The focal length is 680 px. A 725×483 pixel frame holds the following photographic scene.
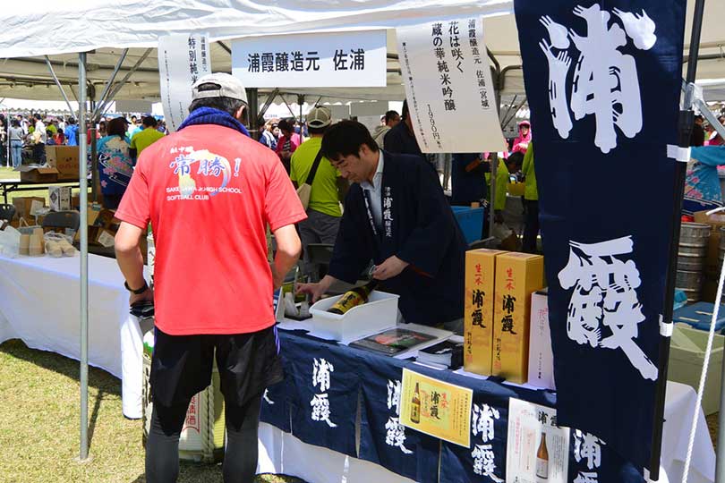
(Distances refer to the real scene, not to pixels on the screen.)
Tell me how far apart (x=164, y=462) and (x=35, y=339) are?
2.70 metres

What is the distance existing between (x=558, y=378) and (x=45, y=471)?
7.78 ft

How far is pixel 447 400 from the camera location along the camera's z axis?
7.11 feet

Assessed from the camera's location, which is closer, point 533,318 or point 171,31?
point 533,318

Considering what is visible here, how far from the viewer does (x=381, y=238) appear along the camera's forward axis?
2.84m

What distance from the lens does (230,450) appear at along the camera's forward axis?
85.8 inches

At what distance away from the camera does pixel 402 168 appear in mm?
2717

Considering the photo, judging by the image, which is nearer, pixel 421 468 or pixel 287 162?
pixel 421 468

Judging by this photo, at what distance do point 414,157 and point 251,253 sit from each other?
40.0 inches

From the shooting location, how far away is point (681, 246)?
4.50 m

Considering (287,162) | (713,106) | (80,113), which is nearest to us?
(80,113)

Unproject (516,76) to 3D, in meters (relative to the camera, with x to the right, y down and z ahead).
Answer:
(1.39, -1.49, 6.10)

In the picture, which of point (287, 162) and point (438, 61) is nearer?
point (438, 61)

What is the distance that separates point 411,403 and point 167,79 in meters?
1.72

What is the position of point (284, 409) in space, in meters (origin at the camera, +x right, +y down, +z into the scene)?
(-0.31, 0.67, 2.70)

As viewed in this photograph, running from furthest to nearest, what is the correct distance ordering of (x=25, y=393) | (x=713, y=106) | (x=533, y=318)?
(x=713, y=106), (x=25, y=393), (x=533, y=318)

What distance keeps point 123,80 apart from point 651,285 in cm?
274

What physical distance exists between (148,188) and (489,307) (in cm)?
109

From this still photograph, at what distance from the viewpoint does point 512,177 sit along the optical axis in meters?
10.3

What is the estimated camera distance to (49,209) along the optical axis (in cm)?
633

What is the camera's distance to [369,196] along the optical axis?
2.81 meters

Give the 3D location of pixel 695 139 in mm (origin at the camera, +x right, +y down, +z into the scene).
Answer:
(3023, -923, 6137)

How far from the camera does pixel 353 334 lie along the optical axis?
256 centimetres
